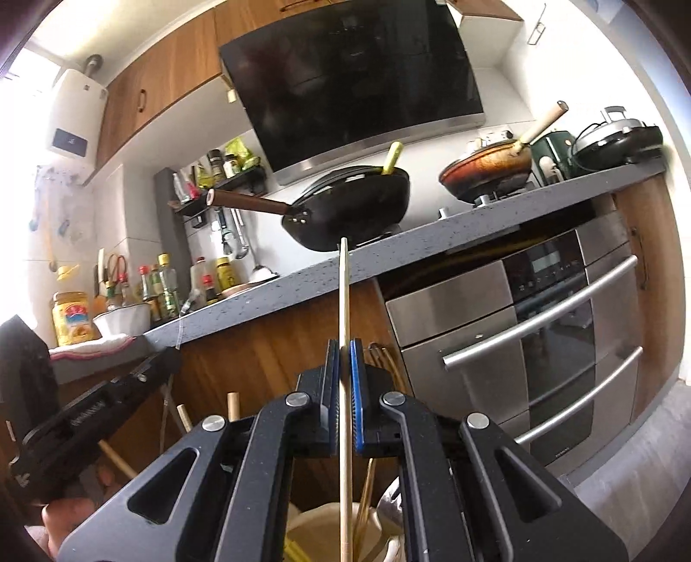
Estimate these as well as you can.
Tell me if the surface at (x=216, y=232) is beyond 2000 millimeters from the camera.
no
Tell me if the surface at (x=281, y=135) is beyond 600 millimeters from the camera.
yes
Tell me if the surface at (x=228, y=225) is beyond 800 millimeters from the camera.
yes
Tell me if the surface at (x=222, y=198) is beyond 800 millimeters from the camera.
no
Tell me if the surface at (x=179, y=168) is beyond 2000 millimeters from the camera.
no
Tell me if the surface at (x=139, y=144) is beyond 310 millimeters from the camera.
yes
